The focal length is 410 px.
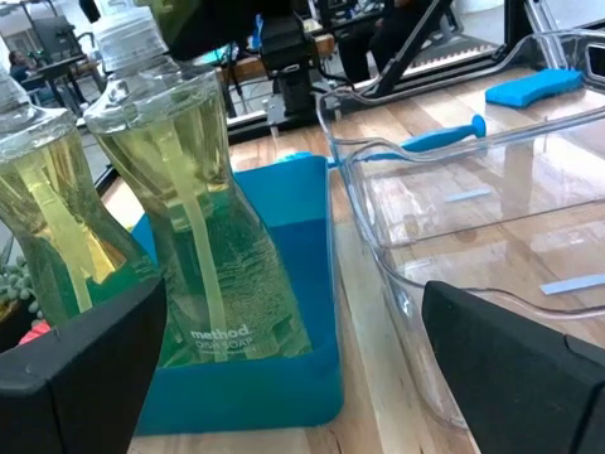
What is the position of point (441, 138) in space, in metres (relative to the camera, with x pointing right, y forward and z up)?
(0.164, 0.501, 0.106)

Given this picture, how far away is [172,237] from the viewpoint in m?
0.200

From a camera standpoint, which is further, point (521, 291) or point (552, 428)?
point (521, 291)

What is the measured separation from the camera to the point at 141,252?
0.249m

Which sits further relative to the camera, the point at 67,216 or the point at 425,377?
the point at 425,377

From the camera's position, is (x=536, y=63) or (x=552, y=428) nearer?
(x=552, y=428)

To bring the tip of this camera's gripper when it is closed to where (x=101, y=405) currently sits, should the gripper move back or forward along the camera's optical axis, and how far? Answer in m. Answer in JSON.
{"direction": "back", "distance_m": 0.043}

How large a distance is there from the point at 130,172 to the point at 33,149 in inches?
2.09

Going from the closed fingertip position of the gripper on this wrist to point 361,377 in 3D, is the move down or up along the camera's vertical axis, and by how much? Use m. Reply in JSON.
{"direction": "down", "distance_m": 0.078}

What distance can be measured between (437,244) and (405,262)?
3.6 cm

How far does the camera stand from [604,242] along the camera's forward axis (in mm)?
320

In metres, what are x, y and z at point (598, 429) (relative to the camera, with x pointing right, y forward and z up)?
(0.044, 0.064, -0.030)

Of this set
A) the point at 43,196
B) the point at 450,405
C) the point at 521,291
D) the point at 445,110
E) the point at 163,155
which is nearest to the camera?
the point at 163,155

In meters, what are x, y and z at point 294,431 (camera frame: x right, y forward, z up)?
(-0.005, 0.247, -0.125)

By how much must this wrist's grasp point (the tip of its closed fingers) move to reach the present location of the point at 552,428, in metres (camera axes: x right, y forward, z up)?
(0.042, -0.038, -0.014)

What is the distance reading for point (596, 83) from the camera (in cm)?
54.5

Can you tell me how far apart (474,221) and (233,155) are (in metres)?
0.440

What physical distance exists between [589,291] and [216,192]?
0.834 feet

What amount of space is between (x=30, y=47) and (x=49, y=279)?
5.786 meters

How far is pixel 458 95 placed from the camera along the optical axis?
675 mm

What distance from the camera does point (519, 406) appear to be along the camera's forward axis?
0.256 ft

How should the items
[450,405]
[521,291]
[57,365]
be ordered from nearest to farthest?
[57,365] → [450,405] → [521,291]

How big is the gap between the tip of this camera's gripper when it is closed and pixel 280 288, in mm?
128

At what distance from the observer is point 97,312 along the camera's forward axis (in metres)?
0.078

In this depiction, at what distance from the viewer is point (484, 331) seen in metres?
0.087

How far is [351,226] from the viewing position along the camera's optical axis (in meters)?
0.425

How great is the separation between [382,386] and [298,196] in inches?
9.06
